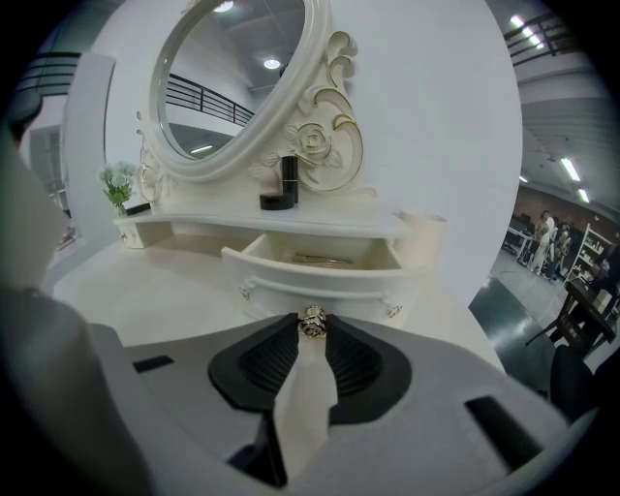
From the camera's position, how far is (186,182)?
0.273 metres

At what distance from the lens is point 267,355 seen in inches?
2.67

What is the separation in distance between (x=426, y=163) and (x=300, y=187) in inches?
9.87

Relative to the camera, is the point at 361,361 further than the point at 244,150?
No

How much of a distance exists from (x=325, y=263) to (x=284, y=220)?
0.098m

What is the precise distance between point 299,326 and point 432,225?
205mm

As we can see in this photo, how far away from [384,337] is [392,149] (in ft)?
0.949

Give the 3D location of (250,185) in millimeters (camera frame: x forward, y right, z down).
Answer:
(265, -121, -116)

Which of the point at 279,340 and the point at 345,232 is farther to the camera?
the point at 345,232

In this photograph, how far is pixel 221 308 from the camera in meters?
0.149

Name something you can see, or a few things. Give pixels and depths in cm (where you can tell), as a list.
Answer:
- cup (423, 234): 17.2 cm
- open drawer (312, 271)
- round compact (275, 202): 18.4 cm

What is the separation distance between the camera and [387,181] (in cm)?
24.3

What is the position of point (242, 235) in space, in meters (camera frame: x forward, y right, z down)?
(0.301, -0.151, -0.018)

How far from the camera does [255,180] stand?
0.259 metres

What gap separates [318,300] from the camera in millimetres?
112

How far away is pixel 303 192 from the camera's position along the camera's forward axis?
253mm

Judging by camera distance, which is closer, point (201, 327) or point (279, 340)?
point (279, 340)

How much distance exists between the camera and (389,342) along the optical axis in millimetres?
64
